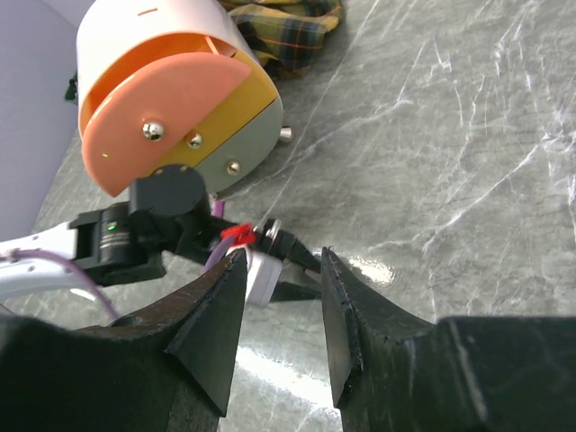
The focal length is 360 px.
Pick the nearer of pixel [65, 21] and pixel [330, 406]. Pixel [330, 406]
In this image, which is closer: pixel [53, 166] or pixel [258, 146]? Pixel [258, 146]
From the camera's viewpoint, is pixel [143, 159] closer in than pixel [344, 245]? Yes
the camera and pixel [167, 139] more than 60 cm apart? No
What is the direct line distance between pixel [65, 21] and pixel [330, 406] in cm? 109.5 cm
